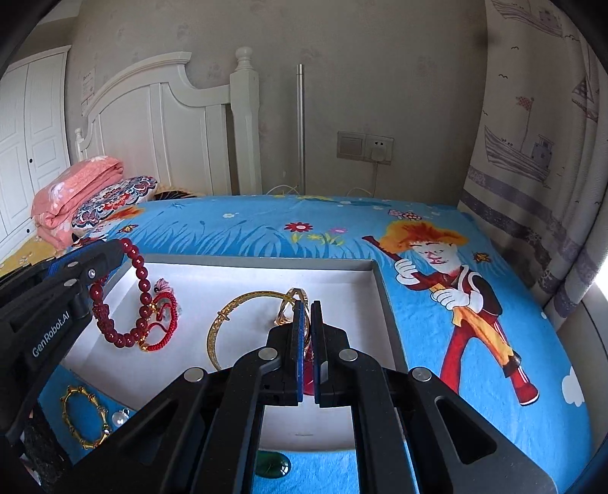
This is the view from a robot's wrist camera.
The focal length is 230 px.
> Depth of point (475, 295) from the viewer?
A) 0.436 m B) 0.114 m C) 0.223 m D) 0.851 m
C
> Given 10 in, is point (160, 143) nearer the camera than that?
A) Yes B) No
B
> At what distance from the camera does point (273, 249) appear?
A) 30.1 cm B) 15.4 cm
A
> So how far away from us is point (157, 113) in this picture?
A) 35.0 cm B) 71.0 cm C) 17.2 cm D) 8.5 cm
B
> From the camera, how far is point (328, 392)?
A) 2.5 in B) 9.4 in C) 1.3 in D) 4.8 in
A
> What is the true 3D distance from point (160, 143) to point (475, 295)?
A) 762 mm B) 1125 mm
B
